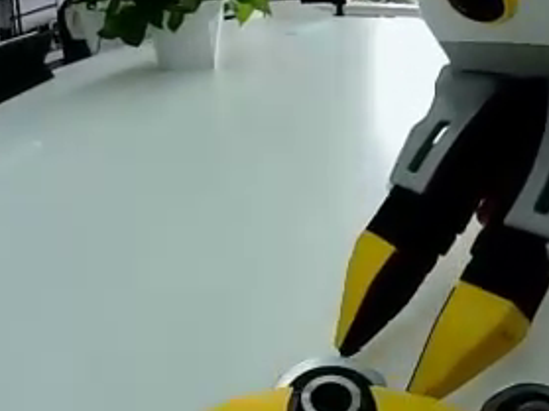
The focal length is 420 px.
The distance between the lens and the spot at pixel [343, 317] is 6.0 inches.
In this photo, of the spot at pixel [185, 117] and the spot at pixel [71, 40], the one closer to the camera is the spot at pixel [185, 117].
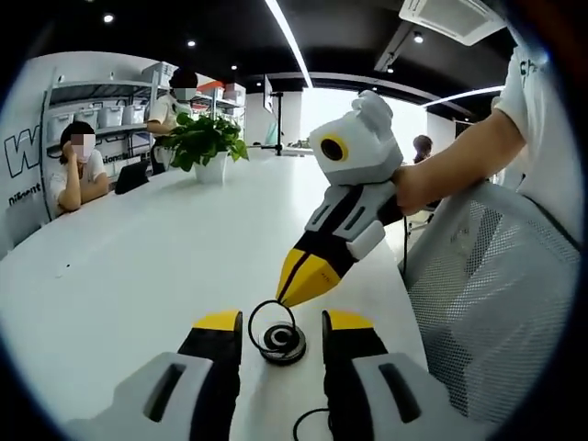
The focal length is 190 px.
The distance between the lens and the spot at pixel [343, 152] is 6.0 inches.
In this photo, of the spot at pixel [300, 118] and the spot at pixel [185, 298], the one closer to the camera is the spot at pixel [185, 298].
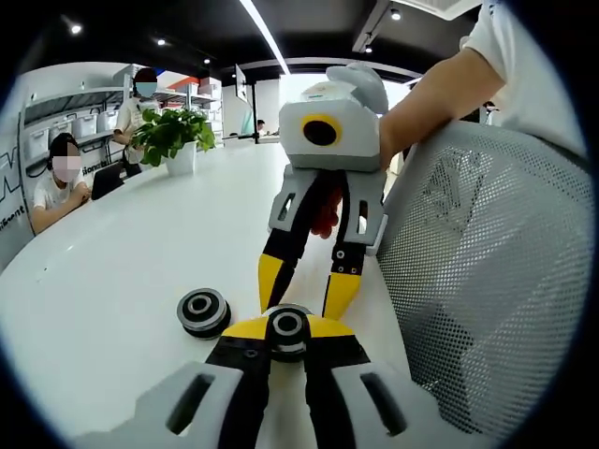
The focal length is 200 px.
The distance between the lens and the spot at pixel [185, 119] is 23.7 inches.
In this photo, of the spot at pixel [267, 265] and the spot at pixel [410, 176], the one closer to the camera is the spot at pixel [267, 265].
